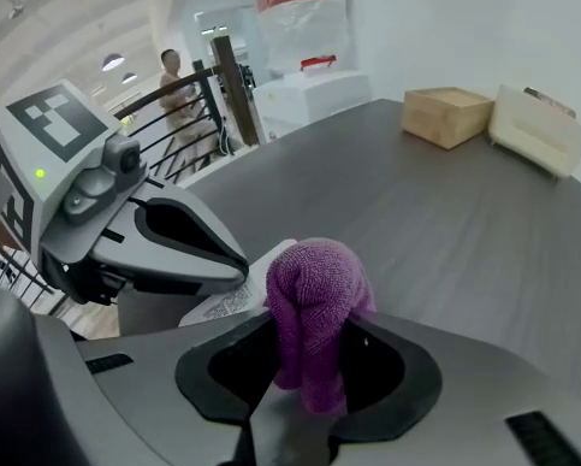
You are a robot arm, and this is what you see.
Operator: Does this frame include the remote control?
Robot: No.
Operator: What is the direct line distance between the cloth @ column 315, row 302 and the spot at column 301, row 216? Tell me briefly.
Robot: The distance is about 0.140m.
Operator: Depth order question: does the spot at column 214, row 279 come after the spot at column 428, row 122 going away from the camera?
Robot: No.
